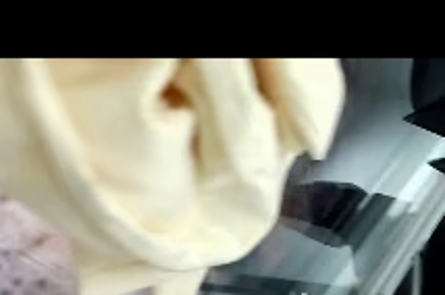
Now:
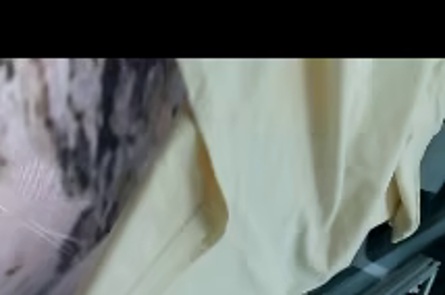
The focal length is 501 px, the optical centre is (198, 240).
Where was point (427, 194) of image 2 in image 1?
[429, 109]
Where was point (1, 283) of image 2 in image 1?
out of view
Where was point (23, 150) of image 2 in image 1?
out of view
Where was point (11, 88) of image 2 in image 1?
out of view
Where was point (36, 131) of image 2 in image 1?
out of view
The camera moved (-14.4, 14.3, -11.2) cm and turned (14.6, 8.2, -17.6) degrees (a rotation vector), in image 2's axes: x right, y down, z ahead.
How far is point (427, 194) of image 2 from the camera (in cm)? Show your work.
In image 1: (429, 109)
Lens distortion: small
Corrected for the turn = (429, 109) rotated by (-14.6, -8.2, 17.6) degrees = (352, 301)
Shift in y = 301 − 194 = 107 px
Pixels from centre = 301 − 240 = 61 px
Depth = (focal length × move down − pixels from centre × move ahead) ÷ shift = (501 × 14.3 − 61 × (-11.2)) ÷ 107 = (7164.3 − (-683.2)) ÷ 107 = 7847.5 ÷ 107 = 73.3 cm
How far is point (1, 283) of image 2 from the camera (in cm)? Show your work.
In image 1: out of view, so can't triangulate
Depth ≈ 26.5 cm
